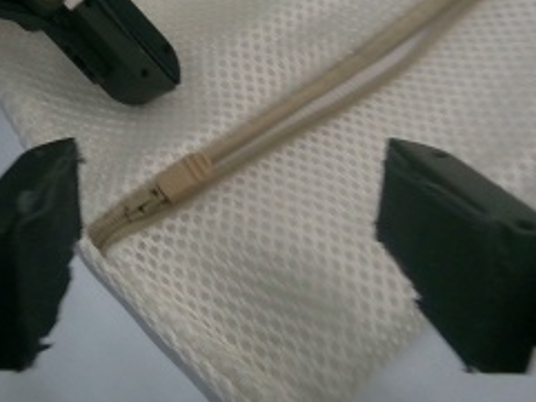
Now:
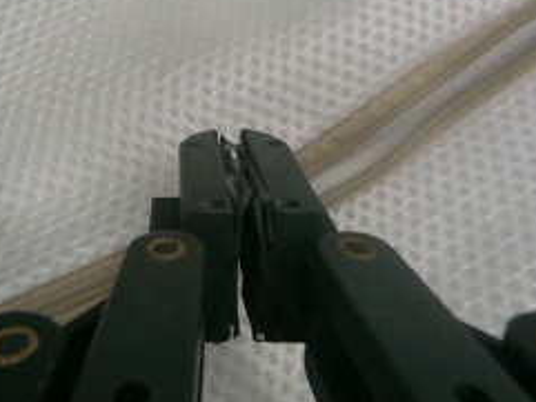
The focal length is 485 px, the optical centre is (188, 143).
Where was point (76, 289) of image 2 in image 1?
[221, 159]
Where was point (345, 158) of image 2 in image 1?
[392, 52]
